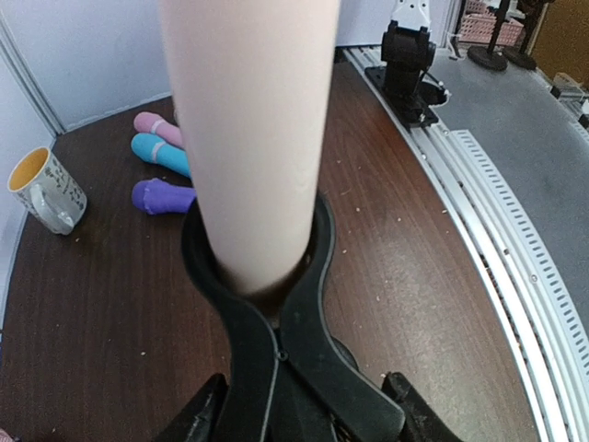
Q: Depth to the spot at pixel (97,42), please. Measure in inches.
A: The spot at pixel (97,42) sits about 19 in away.
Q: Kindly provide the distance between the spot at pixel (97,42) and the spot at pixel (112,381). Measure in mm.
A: Somewhere around 636 mm.
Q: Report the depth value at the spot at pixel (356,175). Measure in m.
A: Maybe 0.43 m.
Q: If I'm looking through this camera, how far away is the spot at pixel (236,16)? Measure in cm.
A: About 4 cm from the camera.
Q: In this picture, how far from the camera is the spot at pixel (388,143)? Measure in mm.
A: The camera is 460 mm from the spot at pixel (388,143).
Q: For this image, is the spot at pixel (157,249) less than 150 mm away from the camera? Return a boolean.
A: False
